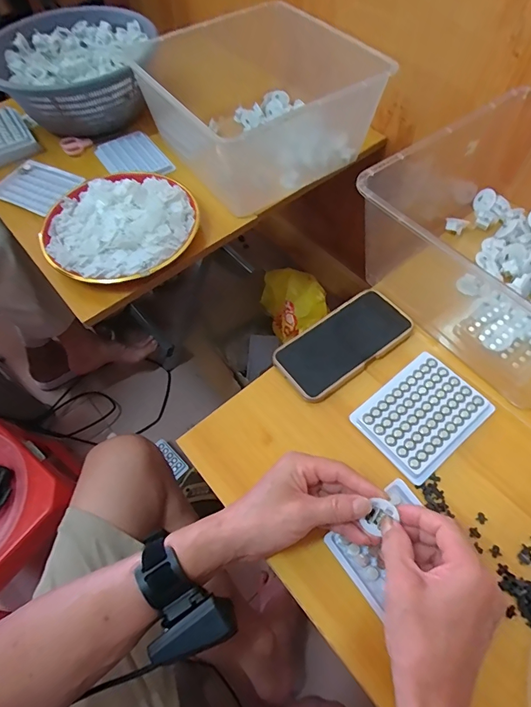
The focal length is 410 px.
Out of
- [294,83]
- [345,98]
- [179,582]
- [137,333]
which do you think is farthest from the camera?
[137,333]

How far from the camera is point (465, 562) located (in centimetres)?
28.0

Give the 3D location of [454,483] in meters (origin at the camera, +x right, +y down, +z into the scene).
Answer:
(0.189, 0.130, 0.409)

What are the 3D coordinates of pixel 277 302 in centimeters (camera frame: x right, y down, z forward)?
(2.5, -10.8, 87.0)

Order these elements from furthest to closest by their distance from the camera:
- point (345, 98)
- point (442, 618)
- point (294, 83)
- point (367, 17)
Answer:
point (294, 83), point (367, 17), point (345, 98), point (442, 618)

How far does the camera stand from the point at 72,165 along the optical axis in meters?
0.628

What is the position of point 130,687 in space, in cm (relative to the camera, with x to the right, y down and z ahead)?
(-13.9, 34.3, 42.1)

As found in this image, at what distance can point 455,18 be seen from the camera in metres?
0.496

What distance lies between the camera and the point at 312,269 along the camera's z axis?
3.783ft

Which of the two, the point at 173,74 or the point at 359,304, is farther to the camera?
the point at 173,74

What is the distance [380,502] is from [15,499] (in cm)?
52.3

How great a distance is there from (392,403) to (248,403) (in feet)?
0.517

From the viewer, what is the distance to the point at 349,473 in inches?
14.08

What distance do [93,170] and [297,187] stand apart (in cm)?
32.8

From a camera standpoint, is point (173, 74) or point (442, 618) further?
point (173, 74)

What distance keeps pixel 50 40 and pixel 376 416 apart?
701 millimetres

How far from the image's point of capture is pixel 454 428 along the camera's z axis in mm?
425

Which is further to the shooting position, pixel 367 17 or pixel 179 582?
pixel 367 17

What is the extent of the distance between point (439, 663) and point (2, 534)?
0.569 m

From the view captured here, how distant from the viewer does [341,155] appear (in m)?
0.635

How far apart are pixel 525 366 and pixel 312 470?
0.272 m

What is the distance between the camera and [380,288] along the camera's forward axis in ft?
1.724

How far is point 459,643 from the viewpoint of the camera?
26.0cm
